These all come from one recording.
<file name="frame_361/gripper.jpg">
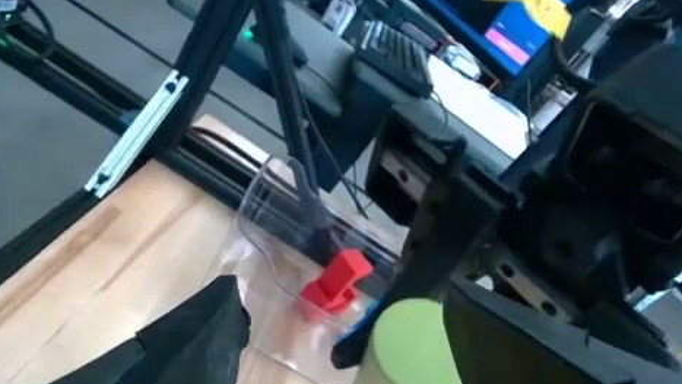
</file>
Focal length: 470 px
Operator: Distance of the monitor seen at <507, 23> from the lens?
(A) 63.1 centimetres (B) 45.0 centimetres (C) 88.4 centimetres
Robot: C
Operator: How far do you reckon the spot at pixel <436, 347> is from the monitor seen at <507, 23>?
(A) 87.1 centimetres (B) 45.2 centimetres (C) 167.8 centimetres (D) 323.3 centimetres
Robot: A
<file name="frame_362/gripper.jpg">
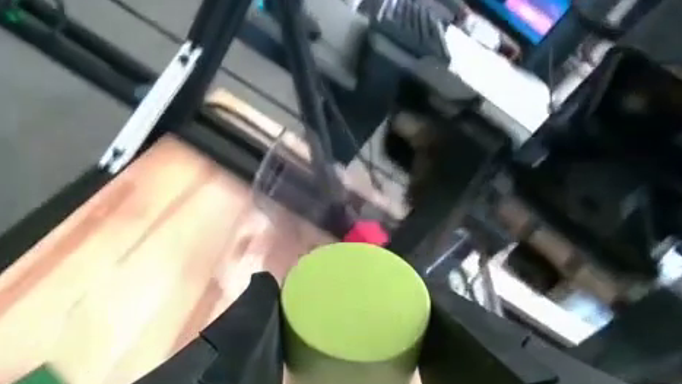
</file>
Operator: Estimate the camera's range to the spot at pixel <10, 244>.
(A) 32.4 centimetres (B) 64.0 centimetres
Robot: A
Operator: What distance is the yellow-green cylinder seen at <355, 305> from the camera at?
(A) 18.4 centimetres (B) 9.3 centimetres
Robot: B
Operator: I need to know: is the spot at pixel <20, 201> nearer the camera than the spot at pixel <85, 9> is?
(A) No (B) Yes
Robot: B
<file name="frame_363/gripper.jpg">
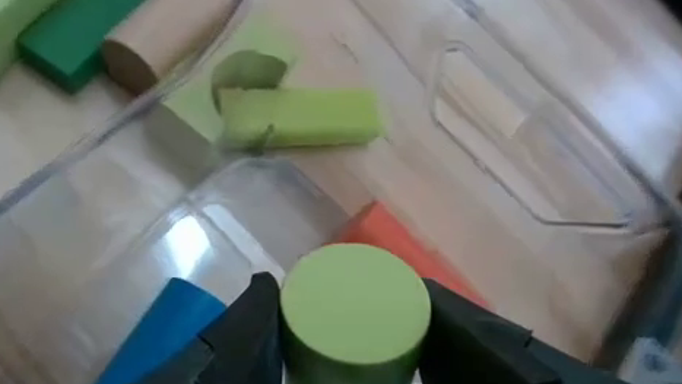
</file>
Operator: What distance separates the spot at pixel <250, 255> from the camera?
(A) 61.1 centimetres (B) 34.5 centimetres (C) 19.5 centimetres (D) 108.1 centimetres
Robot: C
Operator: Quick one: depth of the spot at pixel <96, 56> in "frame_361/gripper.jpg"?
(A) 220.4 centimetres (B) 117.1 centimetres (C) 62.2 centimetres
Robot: A
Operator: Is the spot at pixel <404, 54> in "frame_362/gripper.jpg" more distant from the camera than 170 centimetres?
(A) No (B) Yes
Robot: A
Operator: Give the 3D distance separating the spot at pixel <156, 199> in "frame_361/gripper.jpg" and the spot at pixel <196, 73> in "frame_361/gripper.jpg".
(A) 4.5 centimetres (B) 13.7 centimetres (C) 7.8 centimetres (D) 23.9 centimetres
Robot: B
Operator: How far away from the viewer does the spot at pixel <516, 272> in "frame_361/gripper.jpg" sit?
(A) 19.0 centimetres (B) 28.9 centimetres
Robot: A
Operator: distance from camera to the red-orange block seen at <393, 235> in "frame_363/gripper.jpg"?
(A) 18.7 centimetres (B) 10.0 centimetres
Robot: A
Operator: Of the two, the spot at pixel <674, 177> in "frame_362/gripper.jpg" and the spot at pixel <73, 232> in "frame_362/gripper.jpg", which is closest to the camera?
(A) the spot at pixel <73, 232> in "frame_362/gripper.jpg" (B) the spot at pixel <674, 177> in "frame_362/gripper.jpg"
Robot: B
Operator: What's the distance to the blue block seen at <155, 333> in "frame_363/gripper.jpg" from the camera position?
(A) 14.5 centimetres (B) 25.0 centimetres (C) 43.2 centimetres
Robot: A
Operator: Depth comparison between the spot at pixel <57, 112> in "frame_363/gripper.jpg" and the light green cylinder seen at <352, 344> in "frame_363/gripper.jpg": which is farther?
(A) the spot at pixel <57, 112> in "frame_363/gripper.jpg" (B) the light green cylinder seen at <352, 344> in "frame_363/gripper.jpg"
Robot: A
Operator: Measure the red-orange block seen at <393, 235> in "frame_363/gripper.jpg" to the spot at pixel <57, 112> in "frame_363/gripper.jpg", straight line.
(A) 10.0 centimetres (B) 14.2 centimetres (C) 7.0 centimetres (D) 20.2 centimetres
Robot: B
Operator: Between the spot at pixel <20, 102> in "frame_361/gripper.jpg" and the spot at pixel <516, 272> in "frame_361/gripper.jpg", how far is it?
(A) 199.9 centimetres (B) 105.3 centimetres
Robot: A
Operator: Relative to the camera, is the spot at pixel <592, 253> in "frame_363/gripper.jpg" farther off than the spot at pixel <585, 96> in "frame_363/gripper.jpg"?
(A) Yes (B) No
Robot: B
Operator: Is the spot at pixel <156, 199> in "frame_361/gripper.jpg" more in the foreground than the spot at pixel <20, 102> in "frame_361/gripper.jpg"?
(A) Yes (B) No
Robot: A
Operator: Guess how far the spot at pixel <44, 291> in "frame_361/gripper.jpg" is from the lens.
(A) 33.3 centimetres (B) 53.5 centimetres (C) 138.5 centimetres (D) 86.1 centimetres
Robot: A
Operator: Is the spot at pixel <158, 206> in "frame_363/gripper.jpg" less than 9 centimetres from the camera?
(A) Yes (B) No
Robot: B
